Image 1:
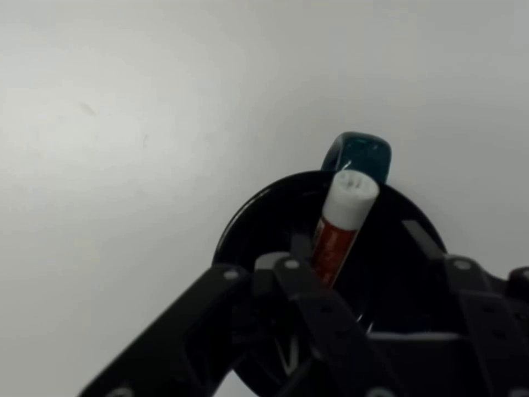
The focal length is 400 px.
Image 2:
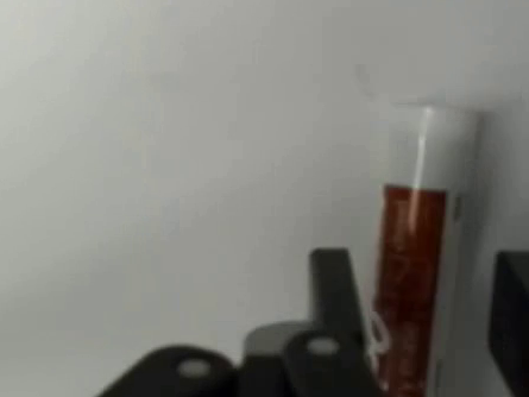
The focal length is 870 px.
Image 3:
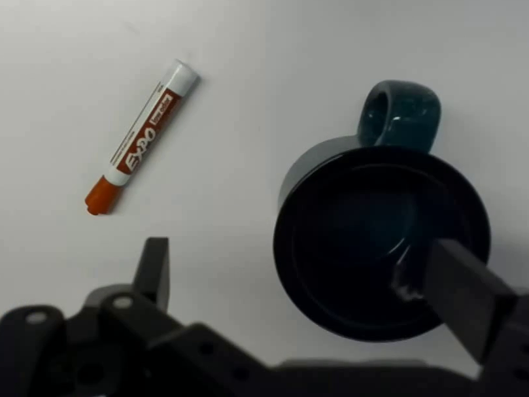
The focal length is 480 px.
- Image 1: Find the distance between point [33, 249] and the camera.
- roughly 0.251 meters
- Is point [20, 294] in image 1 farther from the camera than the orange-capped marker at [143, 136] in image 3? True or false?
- false
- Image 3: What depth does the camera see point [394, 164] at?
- roughly 0.233 meters
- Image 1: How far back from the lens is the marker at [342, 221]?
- roughly 0.166 meters
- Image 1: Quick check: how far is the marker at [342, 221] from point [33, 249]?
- roughly 0.193 meters
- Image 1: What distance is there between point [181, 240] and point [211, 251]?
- roughly 0.020 meters
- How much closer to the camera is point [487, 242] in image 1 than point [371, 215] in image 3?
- 0.049 meters
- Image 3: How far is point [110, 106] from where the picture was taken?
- roughly 0.315 meters
